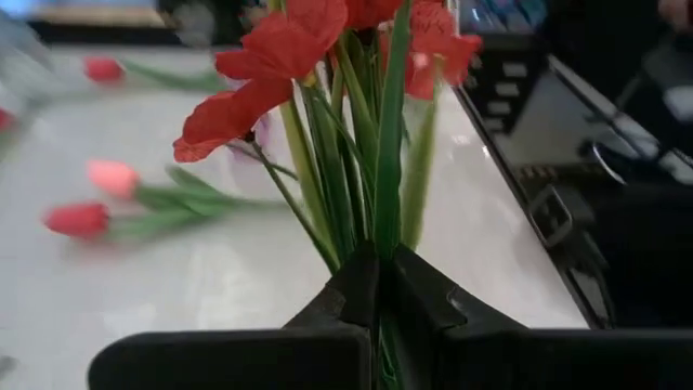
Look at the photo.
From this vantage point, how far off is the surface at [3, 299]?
28.2 cm.
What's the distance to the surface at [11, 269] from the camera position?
30.0 cm.
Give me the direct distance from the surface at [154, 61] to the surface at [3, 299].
40.9 cm.
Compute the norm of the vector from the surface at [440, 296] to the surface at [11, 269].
38.9 cm.
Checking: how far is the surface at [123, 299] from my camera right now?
28.8 cm.
